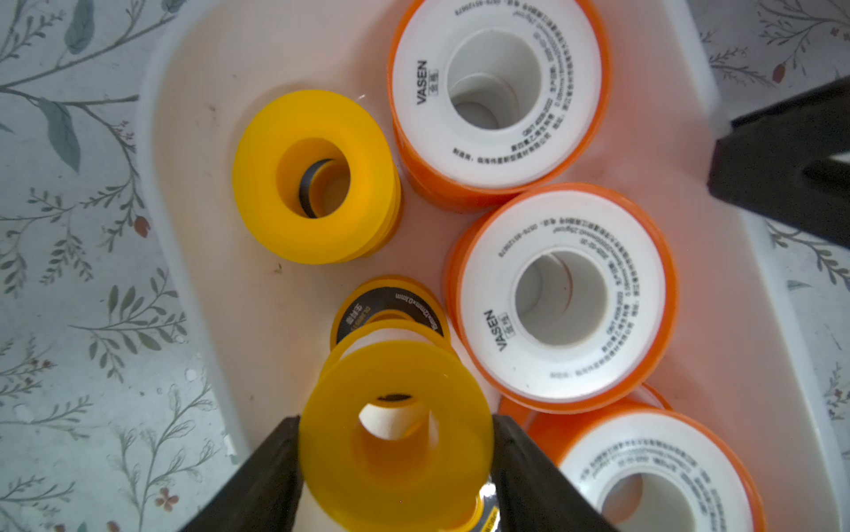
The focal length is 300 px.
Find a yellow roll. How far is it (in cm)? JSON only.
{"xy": [311, 126], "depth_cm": 10.9}
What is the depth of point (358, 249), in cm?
10.8
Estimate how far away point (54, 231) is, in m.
0.154
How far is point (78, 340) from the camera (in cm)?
15.5
